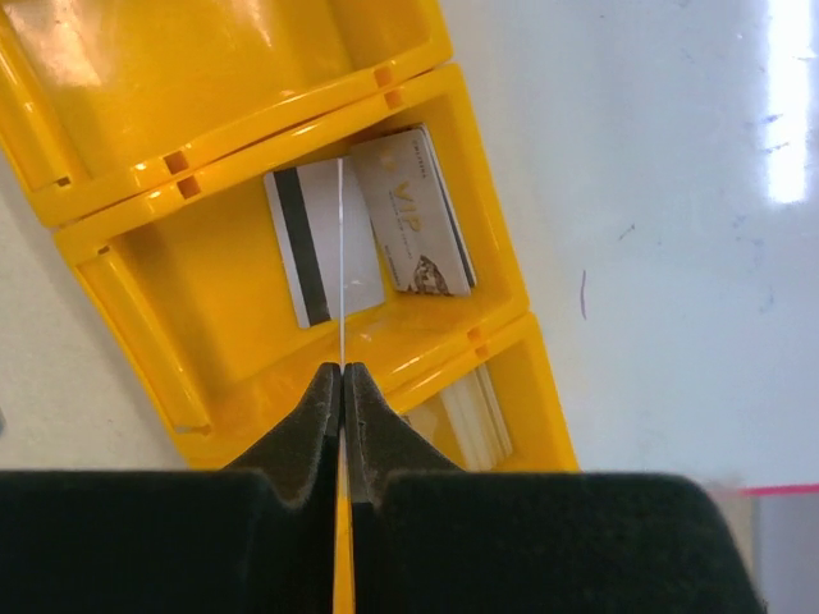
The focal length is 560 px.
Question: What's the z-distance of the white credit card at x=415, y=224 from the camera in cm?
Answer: Estimated at 28.3 cm.

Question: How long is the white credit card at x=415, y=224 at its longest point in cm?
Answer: around 8.5 cm

